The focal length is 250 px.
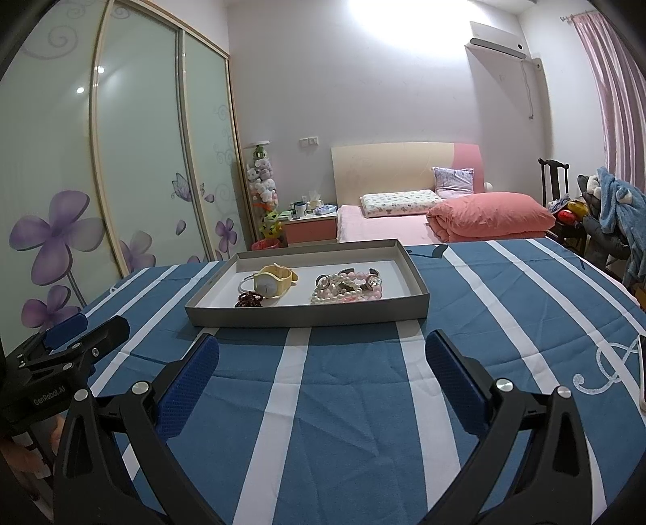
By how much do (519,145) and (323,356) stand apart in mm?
2877

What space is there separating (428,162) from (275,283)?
6.907ft

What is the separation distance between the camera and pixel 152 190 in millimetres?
1070

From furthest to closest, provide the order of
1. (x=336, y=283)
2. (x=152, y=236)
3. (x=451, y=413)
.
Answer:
(x=152, y=236) → (x=336, y=283) → (x=451, y=413)

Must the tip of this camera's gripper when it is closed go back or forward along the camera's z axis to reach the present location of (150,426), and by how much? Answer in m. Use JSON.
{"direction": "back", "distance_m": 0.085}

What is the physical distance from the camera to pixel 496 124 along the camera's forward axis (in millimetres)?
1747

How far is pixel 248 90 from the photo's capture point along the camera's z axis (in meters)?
1.870

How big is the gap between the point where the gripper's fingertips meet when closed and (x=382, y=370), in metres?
0.122

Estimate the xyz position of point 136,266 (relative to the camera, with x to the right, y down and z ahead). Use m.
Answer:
(-0.885, 0.022, 0.946)

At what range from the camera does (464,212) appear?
105.3cm

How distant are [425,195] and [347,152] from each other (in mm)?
763

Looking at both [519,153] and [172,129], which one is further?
[519,153]

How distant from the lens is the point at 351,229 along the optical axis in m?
1.603

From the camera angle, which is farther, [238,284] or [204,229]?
[204,229]

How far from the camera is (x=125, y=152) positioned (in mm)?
829

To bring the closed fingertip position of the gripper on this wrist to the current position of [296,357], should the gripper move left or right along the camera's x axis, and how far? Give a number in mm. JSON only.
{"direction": "left", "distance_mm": 29}

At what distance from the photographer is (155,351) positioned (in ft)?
0.870

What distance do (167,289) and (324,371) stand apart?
1.297 feet

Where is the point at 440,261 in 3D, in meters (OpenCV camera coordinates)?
(0.208, 0.000, 0.409)

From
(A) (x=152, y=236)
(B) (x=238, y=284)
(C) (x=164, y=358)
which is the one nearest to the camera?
(C) (x=164, y=358)

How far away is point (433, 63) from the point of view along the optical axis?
63.13 inches

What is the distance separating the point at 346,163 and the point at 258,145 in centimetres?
78.9

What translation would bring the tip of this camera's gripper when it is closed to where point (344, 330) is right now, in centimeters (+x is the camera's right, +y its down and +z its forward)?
(2.4, 4.2, 15.1)

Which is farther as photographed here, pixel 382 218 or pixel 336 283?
pixel 382 218

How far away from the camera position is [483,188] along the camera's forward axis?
1924 millimetres

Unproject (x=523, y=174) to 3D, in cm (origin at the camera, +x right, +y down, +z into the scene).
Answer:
(213.7, -92.9, 188.3)

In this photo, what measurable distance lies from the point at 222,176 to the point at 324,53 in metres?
1.470
